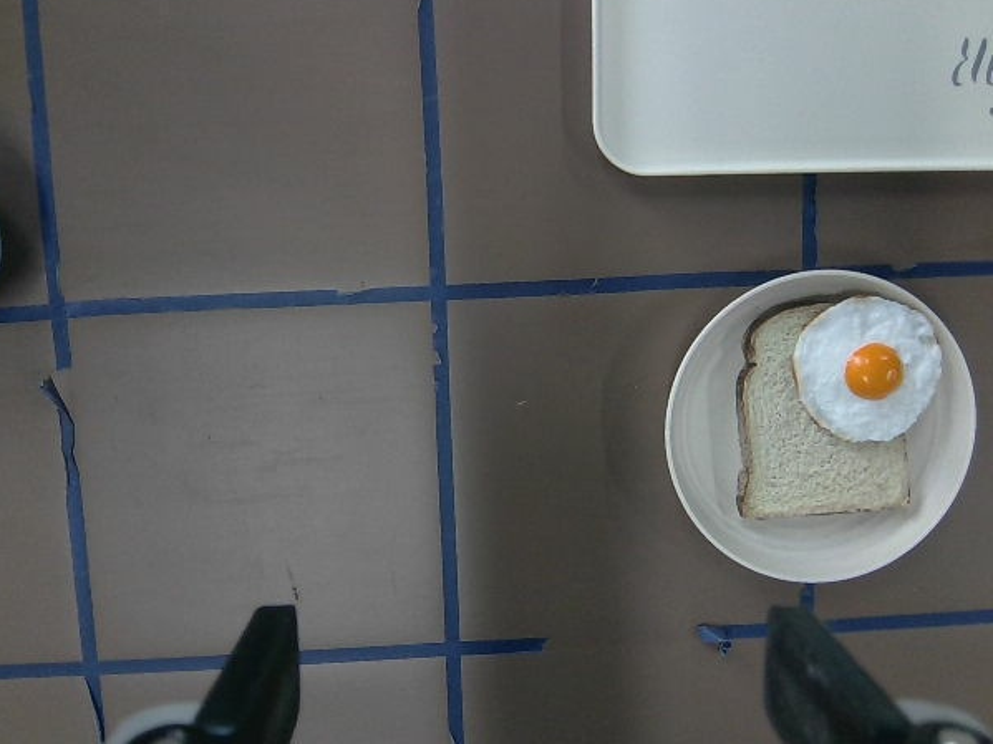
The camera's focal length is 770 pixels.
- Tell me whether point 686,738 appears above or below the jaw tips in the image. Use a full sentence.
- Point 686,738 appears below the jaw tips in the image.
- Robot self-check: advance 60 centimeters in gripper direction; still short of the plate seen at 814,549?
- No
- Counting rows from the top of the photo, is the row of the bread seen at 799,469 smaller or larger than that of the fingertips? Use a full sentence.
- The row number is smaller for the bread seen at 799,469.
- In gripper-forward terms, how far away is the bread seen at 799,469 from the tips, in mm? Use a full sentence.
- The forward distance from the fingertips along the gripper's axis to the bread seen at 799,469 is 327 millimeters.
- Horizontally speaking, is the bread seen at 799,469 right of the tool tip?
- Yes
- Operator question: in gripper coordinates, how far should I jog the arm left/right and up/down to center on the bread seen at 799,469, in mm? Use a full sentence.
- Move the gripper 197 millimeters to the right and 56 millimeters down.
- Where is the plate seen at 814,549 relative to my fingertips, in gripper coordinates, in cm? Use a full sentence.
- It's 21 centimeters to the right, 11 centimeters down and 33 centimeters forward in the gripper's frame.
